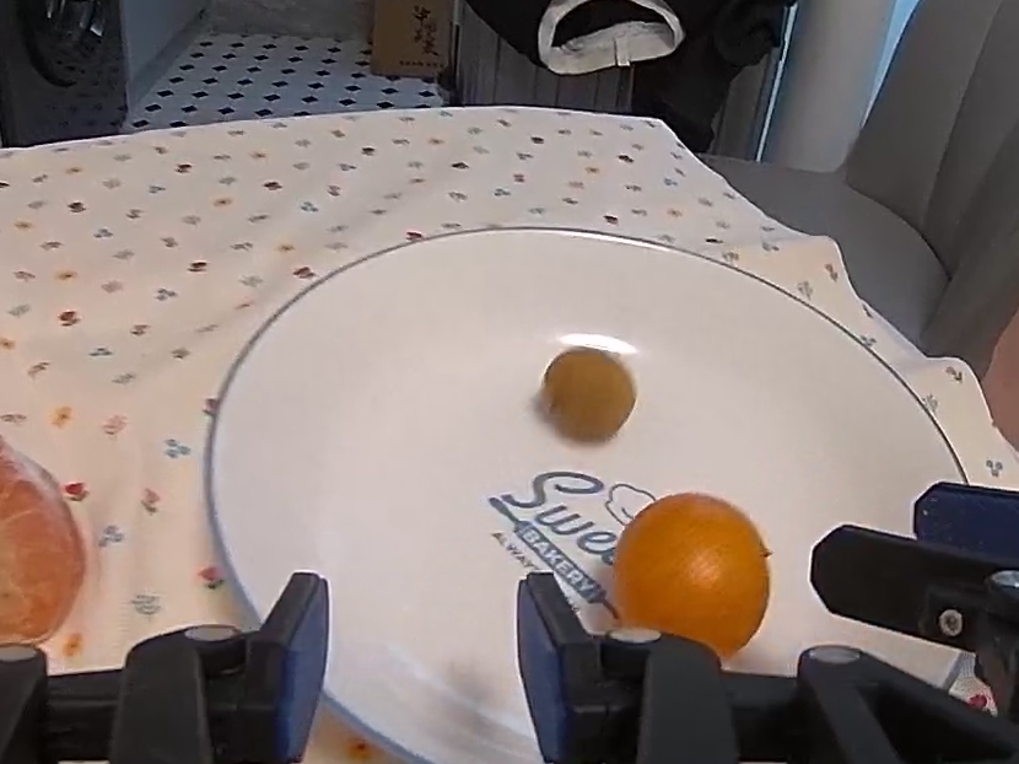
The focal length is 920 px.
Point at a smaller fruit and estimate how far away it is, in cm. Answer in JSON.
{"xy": [587, 392], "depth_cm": 26.6}
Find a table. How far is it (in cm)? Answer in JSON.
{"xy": [69, 272], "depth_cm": 33.8}
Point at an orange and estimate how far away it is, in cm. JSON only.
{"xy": [691, 573], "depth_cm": 19.8}
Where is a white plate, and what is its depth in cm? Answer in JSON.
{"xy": [388, 419], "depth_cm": 26.5}
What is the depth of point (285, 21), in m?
2.570
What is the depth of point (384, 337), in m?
0.274
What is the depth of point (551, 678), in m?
0.110
